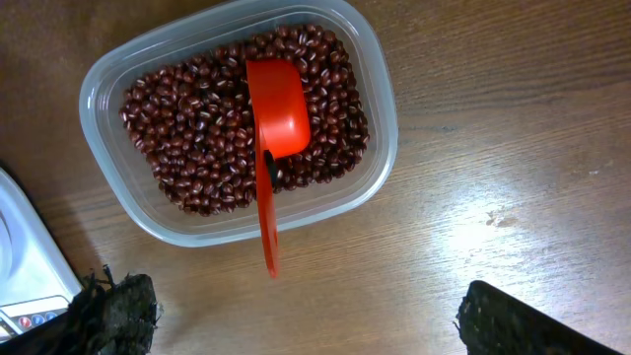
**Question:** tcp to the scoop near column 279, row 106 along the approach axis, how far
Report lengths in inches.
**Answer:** 3.7

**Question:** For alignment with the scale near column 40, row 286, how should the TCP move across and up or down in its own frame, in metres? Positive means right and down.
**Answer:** [-0.235, 0.128]

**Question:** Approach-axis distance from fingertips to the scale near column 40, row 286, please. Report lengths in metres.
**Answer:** 0.136

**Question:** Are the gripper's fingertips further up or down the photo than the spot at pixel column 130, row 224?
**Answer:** down

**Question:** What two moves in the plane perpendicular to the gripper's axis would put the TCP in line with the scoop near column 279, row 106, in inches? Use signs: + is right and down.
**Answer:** [-0.7, -1.4]

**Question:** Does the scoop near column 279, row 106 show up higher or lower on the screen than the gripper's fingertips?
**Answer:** higher

